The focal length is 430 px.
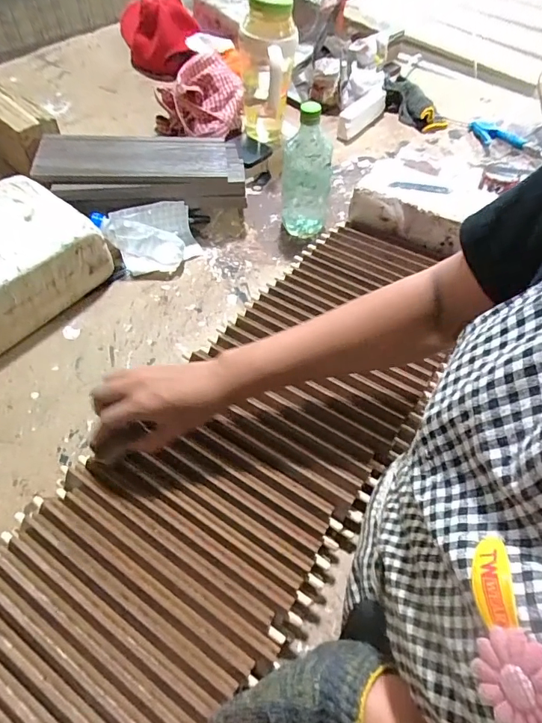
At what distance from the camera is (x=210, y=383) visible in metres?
0.43

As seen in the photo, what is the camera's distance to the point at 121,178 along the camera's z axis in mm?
692

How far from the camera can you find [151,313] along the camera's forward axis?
0.67 meters

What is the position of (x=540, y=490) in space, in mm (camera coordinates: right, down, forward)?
(114, 54, 181)

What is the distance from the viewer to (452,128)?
104.4cm

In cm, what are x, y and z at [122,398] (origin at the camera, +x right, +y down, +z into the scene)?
(-14.7, 3.6, 42.6)

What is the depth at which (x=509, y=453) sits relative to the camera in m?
0.21

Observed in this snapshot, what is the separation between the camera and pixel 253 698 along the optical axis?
1.064ft

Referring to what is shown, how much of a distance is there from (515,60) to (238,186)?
1.60 m

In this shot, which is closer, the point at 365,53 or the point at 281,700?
the point at 281,700

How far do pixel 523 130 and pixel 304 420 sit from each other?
0.99m

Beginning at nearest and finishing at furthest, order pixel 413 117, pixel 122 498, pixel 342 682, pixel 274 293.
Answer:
pixel 342 682 < pixel 122 498 < pixel 274 293 < pixel 413 117

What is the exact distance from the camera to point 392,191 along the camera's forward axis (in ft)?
2.23

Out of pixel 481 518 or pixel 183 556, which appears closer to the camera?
pixel 481 518

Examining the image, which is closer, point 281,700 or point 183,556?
point 281,700

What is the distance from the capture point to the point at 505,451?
0.21m

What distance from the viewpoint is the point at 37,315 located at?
2.026 ft

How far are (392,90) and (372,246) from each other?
2.035 ft

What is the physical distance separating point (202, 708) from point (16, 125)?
35.89 inches

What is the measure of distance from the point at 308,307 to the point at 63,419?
1.180 ft

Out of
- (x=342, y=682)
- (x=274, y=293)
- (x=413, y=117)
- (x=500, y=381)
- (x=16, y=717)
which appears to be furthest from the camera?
(x=413, y=117)

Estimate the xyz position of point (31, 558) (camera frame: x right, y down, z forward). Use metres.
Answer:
(-0.230, 0.188, 0.411)

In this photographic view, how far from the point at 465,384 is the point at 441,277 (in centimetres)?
18.8
